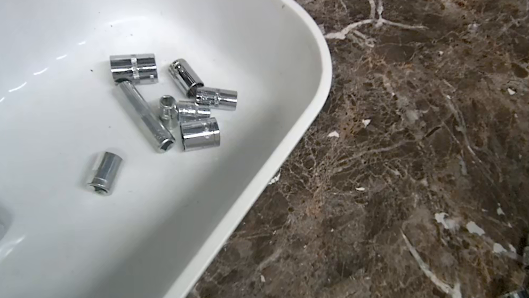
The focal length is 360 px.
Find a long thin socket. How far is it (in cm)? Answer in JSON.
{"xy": [163, 138], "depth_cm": 20.6}
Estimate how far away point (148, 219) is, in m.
0.192
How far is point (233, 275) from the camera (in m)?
0.195
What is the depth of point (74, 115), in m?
0.205
